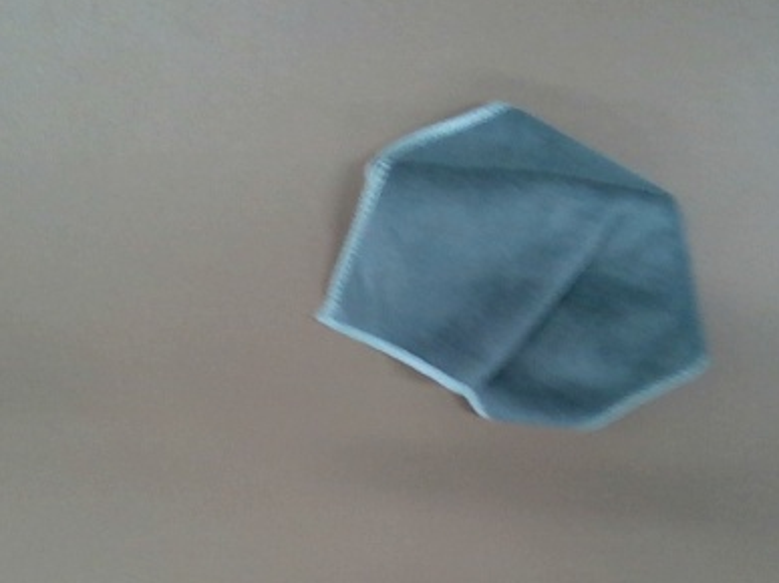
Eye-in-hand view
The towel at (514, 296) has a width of 14.9 centimeters.
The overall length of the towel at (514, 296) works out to 21.9 centimeters.
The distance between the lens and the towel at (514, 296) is 42.7 centimeters.
